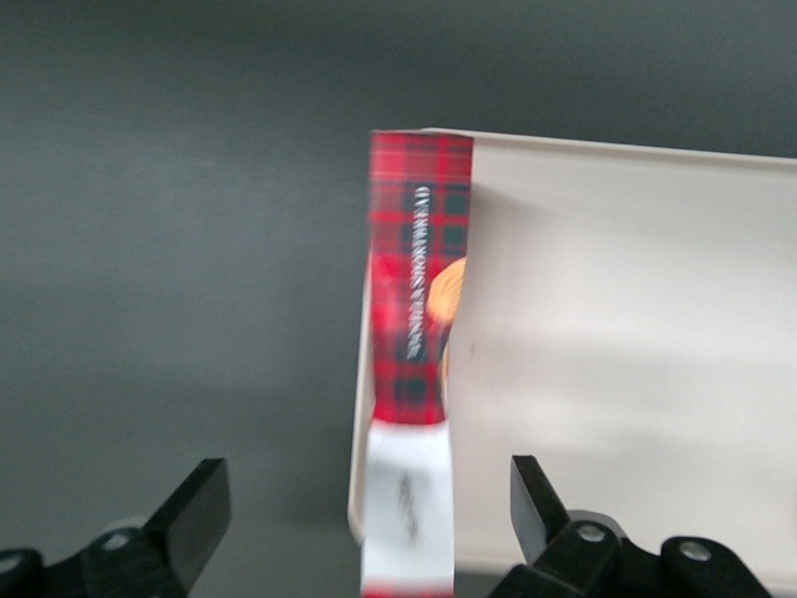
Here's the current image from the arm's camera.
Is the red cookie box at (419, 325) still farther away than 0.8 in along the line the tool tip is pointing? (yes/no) yes
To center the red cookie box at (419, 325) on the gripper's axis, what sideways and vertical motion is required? 0.7 in right, 1.5 in up
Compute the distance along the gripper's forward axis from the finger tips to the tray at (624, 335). 5.4 in
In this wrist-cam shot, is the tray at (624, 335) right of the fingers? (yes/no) yes
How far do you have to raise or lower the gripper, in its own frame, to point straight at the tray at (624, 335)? 0.4 in up
